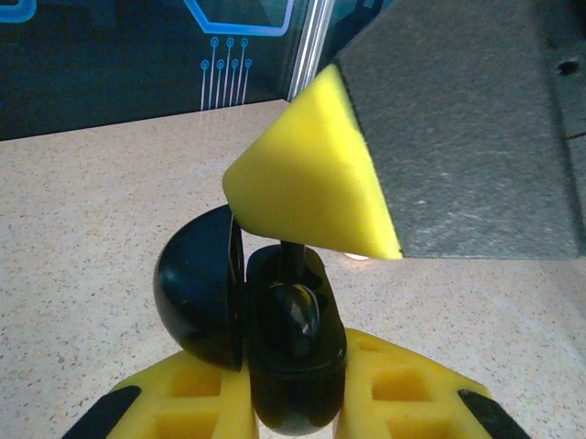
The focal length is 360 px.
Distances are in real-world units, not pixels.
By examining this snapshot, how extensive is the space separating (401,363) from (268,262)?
38 mm

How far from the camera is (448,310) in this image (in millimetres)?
397

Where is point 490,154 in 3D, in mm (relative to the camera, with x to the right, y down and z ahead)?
(31, -10, 56)

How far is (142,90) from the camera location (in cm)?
58.1

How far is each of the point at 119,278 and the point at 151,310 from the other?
0.05 meters

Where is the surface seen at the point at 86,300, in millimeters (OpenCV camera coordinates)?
(-178, 70, 305)

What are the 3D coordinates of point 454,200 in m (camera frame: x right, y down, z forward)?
(0.027, -0.003, 0.058)

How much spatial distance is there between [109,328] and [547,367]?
0.42 meters

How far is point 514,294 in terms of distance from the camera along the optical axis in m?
0.45

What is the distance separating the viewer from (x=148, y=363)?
27.4 centimetres

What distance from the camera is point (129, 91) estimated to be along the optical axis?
1.852ft

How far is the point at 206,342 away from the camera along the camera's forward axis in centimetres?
6.1

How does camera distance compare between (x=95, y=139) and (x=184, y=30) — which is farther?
(x=184, y=30)

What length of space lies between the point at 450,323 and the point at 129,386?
386mm

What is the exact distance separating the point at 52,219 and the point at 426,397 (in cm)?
41.6

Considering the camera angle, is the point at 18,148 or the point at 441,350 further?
the point at 18,148

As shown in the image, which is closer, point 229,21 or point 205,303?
point 205,303

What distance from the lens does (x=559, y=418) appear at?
31.7cm

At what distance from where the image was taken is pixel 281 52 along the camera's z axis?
782mm

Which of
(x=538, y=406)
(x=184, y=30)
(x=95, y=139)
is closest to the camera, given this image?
(x=538, y=406)

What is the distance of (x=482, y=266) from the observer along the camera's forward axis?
48.1cm

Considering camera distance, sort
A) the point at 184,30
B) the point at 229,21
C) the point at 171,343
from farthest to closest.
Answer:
1. the point at 229,21
2. the point at 184,30
3. the point at 171,343

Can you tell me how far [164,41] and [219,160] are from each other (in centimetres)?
21.6
